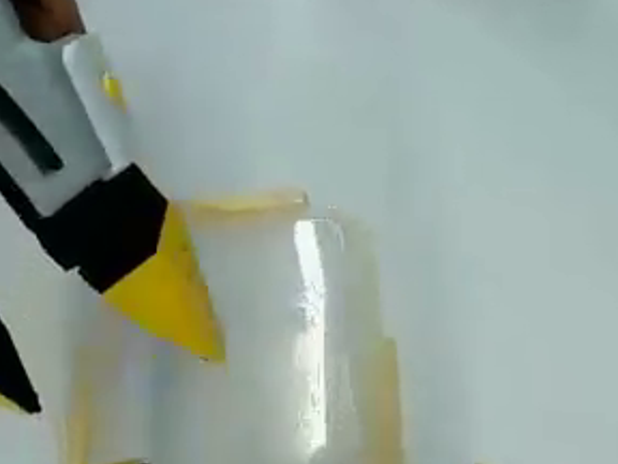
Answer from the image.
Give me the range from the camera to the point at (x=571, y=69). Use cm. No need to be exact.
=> 31 cm
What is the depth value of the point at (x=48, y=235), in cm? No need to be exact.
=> 9 cm
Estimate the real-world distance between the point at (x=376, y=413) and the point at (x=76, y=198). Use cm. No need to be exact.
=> 17 cm
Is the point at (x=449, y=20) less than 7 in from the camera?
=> No
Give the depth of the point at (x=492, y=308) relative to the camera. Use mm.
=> 223 mm
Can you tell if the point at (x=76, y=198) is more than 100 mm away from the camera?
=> No
